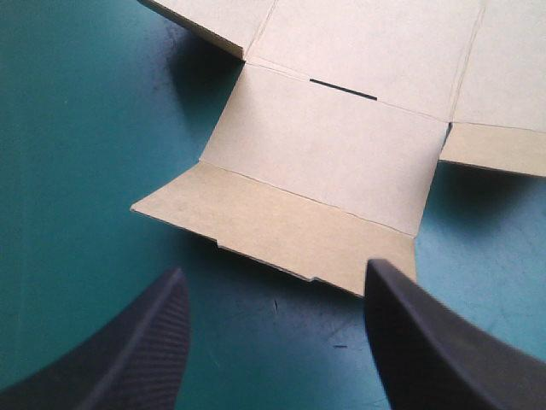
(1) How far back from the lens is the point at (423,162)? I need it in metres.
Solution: I'd estimate 0.331 metres.
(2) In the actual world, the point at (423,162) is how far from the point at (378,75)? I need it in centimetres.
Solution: It comes to 8.6 centimetres.
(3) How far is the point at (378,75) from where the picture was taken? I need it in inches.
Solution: 14.2 inches or so.
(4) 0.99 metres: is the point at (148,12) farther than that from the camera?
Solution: No
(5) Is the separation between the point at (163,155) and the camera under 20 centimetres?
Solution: No
